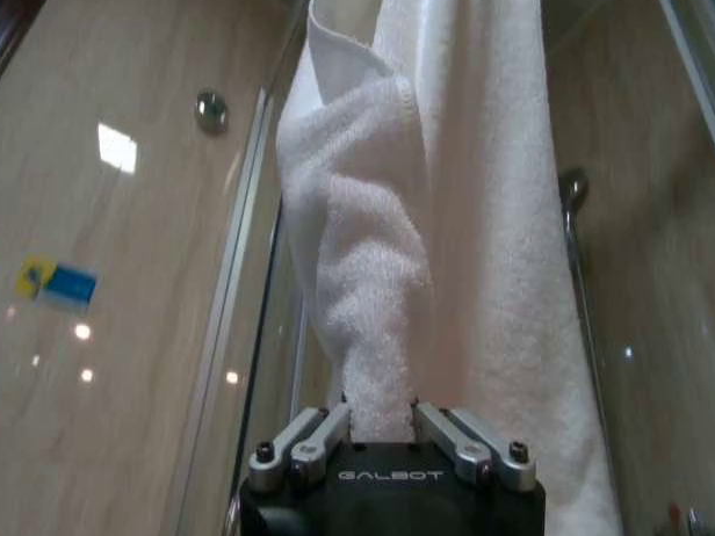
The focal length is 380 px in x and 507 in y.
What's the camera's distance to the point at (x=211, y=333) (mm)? About 859 mm.
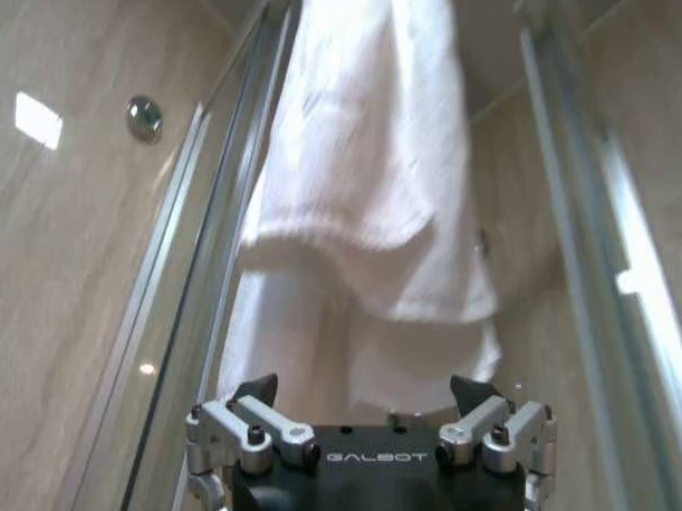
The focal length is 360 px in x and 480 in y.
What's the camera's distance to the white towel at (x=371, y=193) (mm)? About 378 mm.
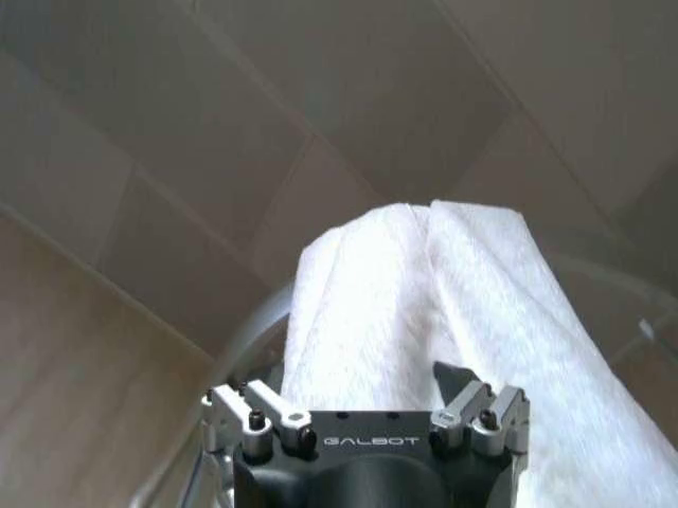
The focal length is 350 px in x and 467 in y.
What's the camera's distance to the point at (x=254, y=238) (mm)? About 818 mm.
